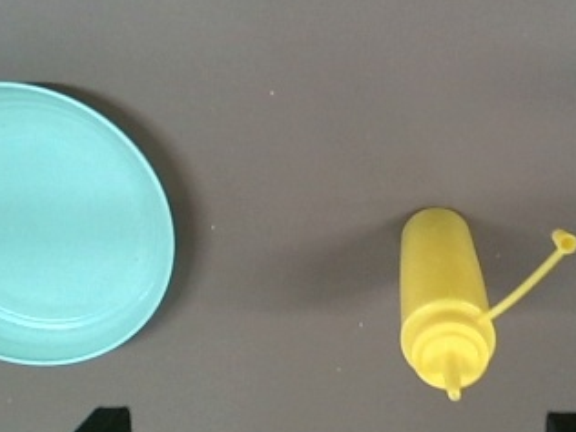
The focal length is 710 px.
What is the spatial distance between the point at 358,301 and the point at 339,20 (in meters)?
0.196

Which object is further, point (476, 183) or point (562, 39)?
point (476, 183)

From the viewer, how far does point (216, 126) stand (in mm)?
471

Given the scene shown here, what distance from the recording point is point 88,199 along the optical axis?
0.494m

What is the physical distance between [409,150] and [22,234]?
0.884 ft

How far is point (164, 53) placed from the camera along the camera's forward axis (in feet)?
1.503

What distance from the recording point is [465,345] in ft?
1.109

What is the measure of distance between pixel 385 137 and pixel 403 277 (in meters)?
0.102

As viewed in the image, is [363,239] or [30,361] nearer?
[363,239]

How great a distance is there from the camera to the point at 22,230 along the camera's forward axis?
51.0cm

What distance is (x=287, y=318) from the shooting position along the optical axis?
515mm

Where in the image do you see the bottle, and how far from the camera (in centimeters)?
[442, 298], 35.3 centimeters

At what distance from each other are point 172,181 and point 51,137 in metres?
0.081

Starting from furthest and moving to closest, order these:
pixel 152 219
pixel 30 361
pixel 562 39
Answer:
pixel 30 361 → pixel 152 219 → pixel 562 39

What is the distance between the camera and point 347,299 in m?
0.504

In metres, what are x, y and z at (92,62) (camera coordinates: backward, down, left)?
(-0.467, -0.099, 0.124)

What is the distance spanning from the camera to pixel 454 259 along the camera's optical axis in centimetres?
39.2

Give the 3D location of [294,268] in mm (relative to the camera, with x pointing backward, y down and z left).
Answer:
(-501, 36, -6)
